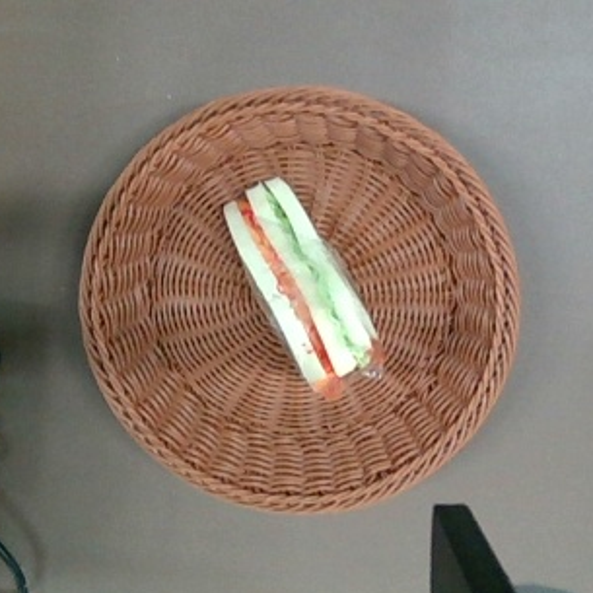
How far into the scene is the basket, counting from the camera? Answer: The depth is 55.6 cm.
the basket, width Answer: About 29.3 cm across.
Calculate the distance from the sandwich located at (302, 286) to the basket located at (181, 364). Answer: I get 14.5 cm.
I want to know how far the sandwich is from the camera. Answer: 46.1 cm, roughly.
